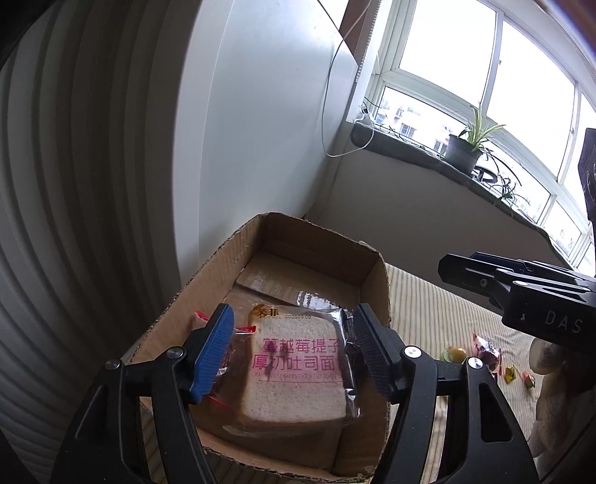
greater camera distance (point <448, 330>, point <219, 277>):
Point <448, 330>
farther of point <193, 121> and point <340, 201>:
Point <340, 201>
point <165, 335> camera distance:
14.1 centimetres
